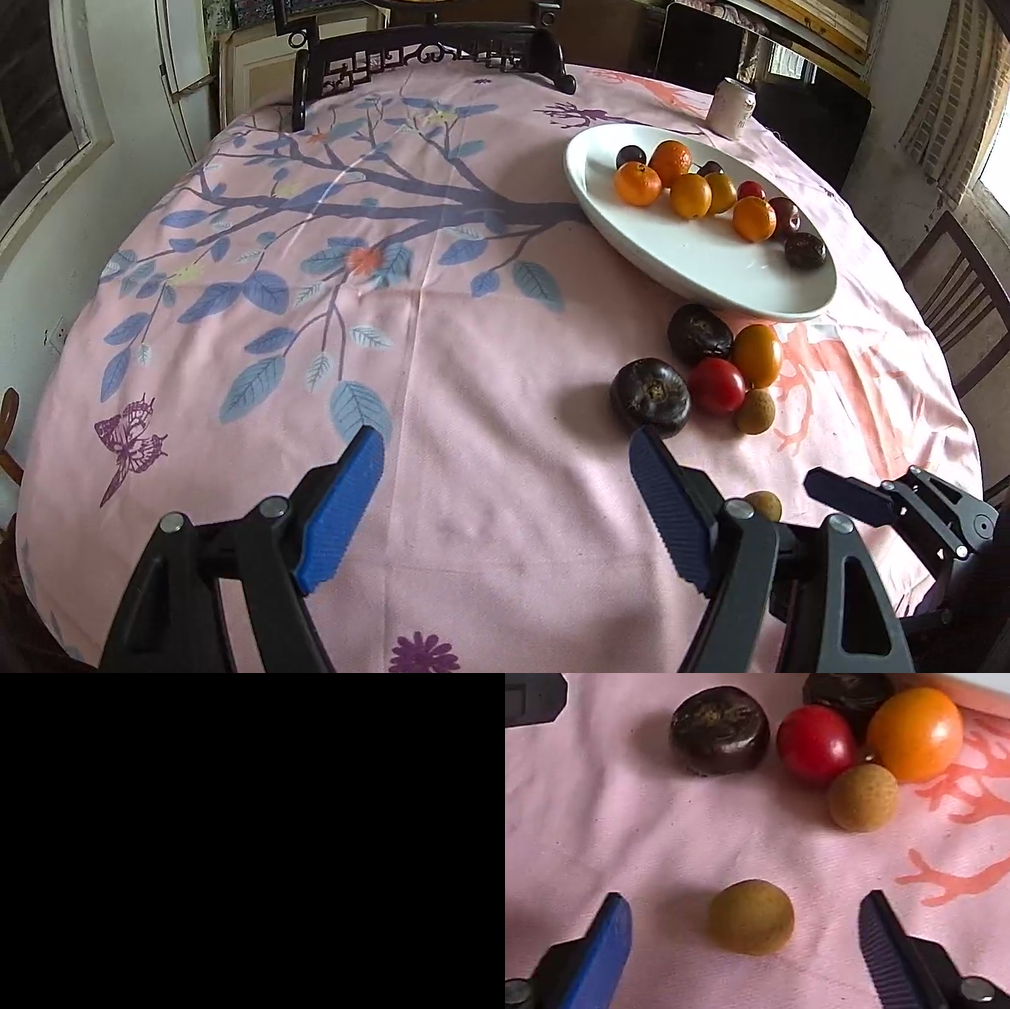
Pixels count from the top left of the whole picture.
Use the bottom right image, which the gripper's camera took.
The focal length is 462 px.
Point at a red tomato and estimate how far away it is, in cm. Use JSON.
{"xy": [817, 744], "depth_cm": 16.5}
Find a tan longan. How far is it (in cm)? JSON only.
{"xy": [862, 798], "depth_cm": 15.0}
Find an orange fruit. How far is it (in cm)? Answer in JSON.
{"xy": [915, 733], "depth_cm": 15.6}
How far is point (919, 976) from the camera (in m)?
0.079
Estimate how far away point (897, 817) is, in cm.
16.7
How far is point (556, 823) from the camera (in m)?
0.182
